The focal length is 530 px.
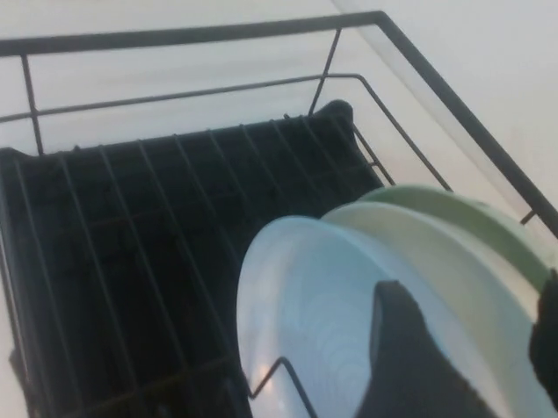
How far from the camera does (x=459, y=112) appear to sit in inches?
16.24

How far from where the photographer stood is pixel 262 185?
1.391 feet

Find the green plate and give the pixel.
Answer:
(490, 228)

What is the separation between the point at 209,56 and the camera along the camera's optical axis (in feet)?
1.595

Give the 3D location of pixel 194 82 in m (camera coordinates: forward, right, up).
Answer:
(0.492, -0.078, 0.117)

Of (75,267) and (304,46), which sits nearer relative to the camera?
(75,267)

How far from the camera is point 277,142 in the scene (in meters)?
0.458

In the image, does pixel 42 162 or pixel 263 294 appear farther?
pixel 42 162

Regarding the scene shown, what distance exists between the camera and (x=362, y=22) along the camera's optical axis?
0.455 m

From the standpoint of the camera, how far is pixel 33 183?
383 mm

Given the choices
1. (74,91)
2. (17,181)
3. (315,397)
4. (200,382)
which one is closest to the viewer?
(315,397)

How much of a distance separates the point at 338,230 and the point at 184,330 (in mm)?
171

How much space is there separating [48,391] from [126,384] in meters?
0.042

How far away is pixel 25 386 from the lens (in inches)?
12.21

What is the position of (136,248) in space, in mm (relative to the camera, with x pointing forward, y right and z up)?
(370, -99, -27)

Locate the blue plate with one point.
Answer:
(300, 316)

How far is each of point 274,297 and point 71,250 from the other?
0.160 metres

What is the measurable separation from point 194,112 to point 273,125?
7.8 cm

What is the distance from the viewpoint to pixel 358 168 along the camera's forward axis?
0.457m
